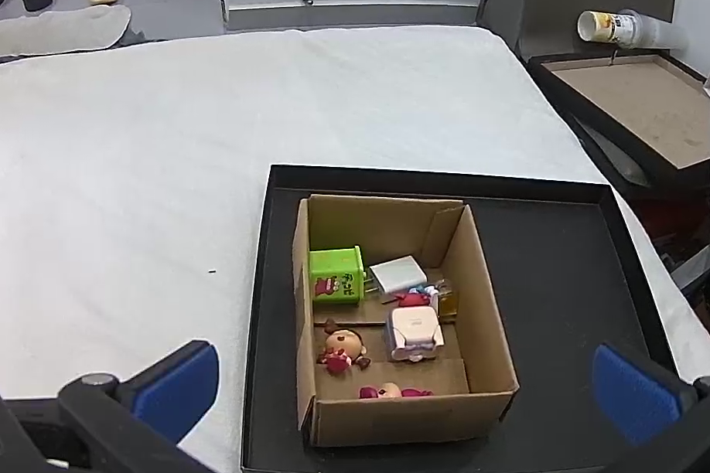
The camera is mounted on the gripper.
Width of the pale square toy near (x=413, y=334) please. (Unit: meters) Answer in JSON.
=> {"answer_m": 0.047}
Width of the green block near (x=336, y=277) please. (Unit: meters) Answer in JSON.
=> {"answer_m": 0.050}
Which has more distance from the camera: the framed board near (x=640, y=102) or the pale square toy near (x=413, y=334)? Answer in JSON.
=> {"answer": "framed board"}
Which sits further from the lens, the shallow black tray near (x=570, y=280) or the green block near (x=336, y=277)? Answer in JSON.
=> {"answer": "shallow black tray"}
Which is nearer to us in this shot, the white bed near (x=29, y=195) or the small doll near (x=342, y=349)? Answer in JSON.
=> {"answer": "small doll"}
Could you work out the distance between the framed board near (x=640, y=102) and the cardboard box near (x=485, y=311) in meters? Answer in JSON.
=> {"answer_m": 0.680}
